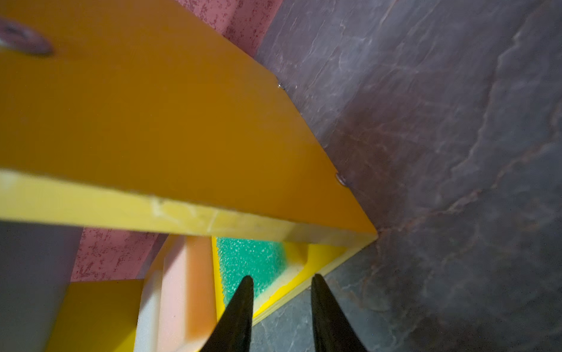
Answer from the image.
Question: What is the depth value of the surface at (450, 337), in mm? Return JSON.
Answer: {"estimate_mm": 80}

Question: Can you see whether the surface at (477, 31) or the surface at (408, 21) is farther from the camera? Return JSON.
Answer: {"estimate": "surface at (408, 21)"}

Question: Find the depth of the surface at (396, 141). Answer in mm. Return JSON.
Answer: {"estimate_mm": 112}

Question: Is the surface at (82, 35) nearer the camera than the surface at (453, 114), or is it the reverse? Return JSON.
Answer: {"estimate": "surface at (82, 35)"}

